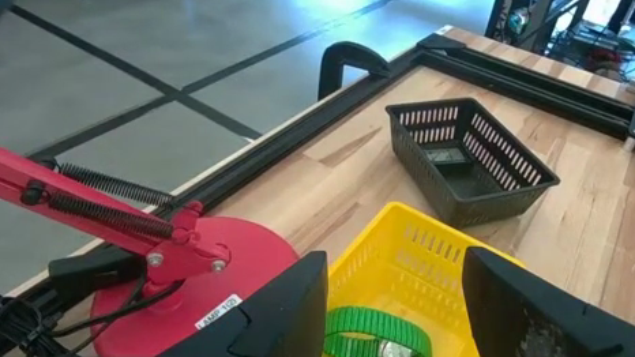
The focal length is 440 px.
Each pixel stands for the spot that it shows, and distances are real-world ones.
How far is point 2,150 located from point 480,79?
570mm

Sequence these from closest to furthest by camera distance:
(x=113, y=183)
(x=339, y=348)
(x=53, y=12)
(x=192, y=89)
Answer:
(x=113, y=183), (x=339, y=348), (x=192, y=89), (x=53, y=12)

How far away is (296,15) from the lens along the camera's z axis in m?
3.073

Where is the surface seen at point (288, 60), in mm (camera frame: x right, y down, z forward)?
(-160, -667, 2549)

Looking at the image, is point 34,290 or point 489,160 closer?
point 34,290

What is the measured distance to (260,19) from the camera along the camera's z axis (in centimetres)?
298.2

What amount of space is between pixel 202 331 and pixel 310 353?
0.081ft

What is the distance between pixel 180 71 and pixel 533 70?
2067 millimetres

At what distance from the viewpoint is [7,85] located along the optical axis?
86.80 inches

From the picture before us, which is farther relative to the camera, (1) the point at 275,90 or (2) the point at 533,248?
(1) the point at 275,90

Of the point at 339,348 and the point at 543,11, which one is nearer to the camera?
the point at 339,348

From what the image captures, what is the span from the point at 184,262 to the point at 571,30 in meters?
2.765

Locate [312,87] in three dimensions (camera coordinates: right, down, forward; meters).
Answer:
(-0.020, -0.470, 2.325)

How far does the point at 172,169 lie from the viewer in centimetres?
177.1

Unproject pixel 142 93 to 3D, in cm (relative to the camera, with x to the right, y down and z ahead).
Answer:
(-83.3, -40.7, 221.1)

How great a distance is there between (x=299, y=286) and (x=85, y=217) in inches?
7.71

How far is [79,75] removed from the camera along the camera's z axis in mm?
2309

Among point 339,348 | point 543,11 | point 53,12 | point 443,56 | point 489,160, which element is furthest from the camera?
point 53,12

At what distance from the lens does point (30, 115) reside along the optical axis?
2027 mm

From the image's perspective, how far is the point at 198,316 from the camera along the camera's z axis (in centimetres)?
29.6

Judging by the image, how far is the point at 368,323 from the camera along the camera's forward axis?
0.274 m

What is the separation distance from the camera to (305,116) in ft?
1.701

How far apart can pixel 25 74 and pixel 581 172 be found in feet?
8.361
